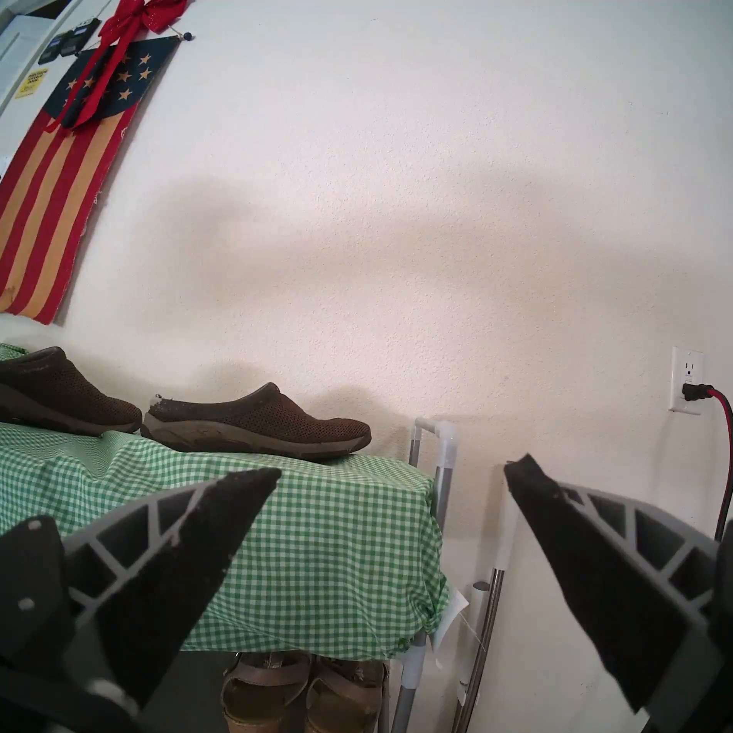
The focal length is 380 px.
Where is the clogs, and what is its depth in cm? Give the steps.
Position in the image: (258, 423)
Edge pixels: (147, 411), (369, 427)
Span in the image = √((369 - 147)² + (427 - 411)²) = 223 px
True span ≈ 25.2 cm
Distance from the camera = focal length × true span / span in the image = 380 × 25.2 / 223 = 42.9 cm
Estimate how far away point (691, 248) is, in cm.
63.5
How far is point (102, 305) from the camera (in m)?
0.618
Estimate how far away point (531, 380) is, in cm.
60.1
